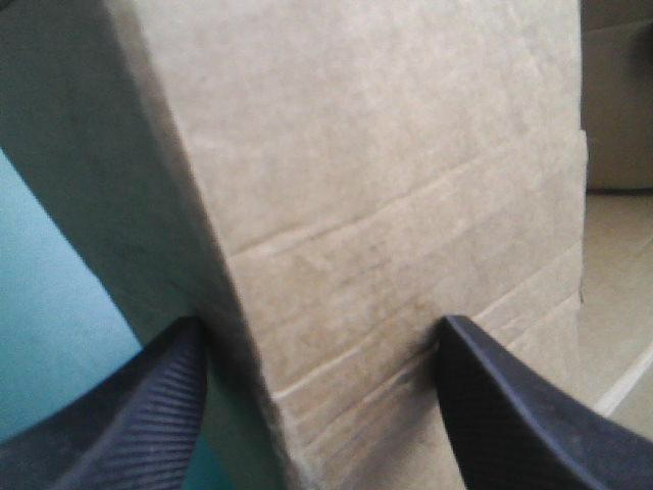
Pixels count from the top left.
(1) which is nearer, the box @ <388, 153> or the spot at pixel <617, 451>
Solution: The spot at pixel <617, 451> is closest.
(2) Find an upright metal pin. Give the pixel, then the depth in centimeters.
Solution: I can't tell, because I don't see any upright metal pin.
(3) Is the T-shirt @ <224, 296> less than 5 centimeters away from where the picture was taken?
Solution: I don't see any T-shirt in this image.
